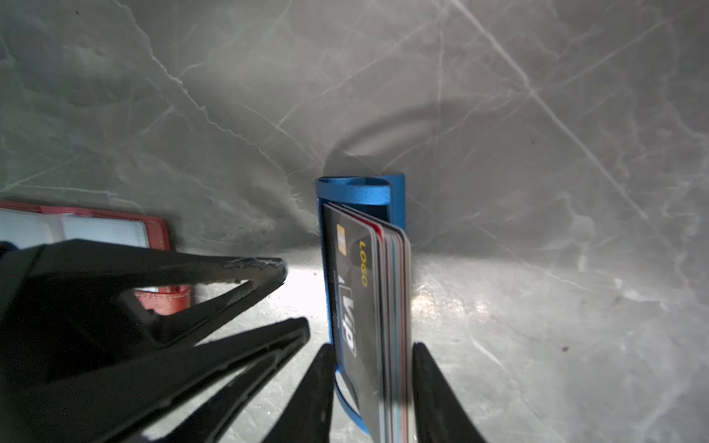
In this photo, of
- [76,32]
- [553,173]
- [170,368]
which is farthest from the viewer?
[76,32]

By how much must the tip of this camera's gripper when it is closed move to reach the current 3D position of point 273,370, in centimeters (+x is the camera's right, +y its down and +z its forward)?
(-3.9, 1.0, 1.0)

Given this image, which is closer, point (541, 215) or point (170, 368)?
point (170, 368)

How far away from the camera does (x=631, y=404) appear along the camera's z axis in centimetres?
13.2

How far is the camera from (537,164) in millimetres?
117

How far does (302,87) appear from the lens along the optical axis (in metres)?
0.130

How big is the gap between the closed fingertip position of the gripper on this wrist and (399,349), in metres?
0.018

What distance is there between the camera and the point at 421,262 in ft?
0.451

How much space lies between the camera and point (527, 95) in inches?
4.41

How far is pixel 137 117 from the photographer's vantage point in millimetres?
152

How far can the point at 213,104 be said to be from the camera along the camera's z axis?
14.1 cm

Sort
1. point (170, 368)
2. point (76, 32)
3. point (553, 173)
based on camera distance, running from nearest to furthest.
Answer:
point (170, 368) → point (553, 173) → point (76, 32)

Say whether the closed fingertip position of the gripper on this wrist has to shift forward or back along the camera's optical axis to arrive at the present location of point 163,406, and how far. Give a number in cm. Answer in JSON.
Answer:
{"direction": "back", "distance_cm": 2.6}

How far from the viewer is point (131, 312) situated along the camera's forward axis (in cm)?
9.7

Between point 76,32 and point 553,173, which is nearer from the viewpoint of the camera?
point 553,173

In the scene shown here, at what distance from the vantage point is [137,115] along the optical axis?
5.98 inches

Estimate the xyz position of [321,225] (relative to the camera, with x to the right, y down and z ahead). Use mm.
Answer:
(-21, 4, 126)

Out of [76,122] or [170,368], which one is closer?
[170,368]

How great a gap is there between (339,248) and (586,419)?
167mm

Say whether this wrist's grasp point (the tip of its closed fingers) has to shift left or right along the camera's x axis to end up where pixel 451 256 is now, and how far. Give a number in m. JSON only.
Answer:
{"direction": "right", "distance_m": 0.046}

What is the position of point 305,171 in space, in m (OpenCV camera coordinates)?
(-0.033, -0.024, 0.140)

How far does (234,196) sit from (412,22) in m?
0.130

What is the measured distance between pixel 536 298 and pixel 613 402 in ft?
0.230

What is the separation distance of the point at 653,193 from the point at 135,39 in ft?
0.905

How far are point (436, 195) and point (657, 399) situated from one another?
0.153m

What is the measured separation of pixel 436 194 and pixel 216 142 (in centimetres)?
12.9

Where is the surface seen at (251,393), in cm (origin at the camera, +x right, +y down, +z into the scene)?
(-4.5, 6.6, 9.9)
